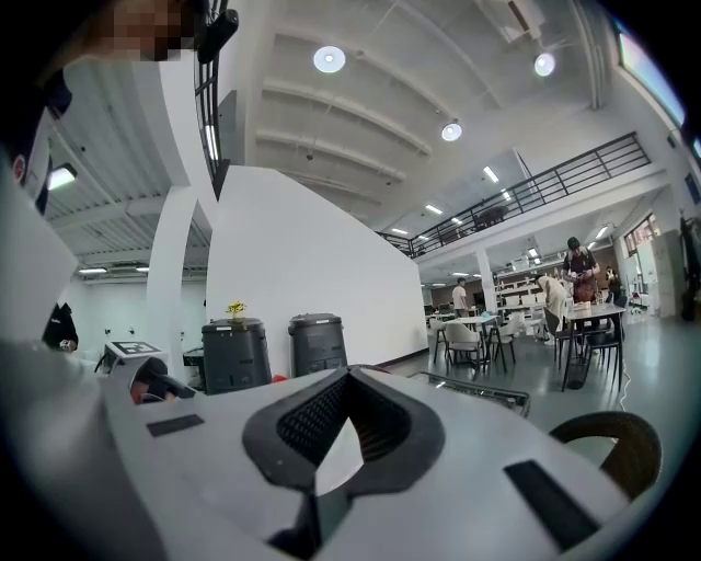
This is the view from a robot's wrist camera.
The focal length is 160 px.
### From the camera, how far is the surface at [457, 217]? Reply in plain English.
About 415 centimeters.

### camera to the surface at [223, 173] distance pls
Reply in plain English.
The surface at [223, 173] sits about 188 centimeters away.

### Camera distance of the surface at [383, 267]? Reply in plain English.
It's roughly 290 centimeters from the lens.

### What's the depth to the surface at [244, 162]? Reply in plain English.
I'd estimate 288 centimeters.

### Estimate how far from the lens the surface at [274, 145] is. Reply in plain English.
Roughly 345 centimeters from the viewpoint.

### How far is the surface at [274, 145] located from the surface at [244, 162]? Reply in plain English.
Estimated: 121 centimeters.

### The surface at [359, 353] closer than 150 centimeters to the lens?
No.

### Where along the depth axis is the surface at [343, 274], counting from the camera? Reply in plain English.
Depth: 247 centimeters.

